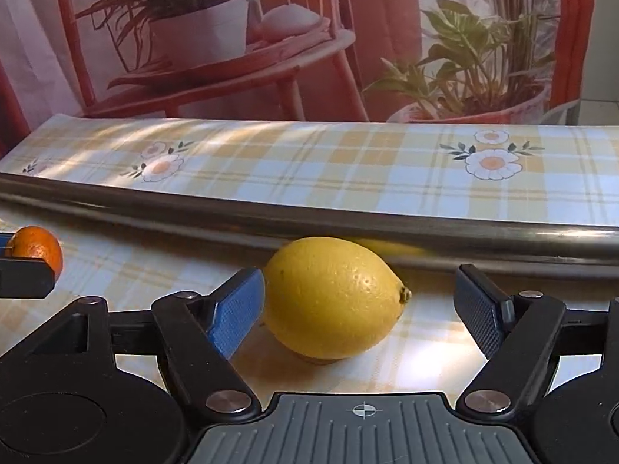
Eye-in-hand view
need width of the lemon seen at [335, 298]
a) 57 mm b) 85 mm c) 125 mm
a
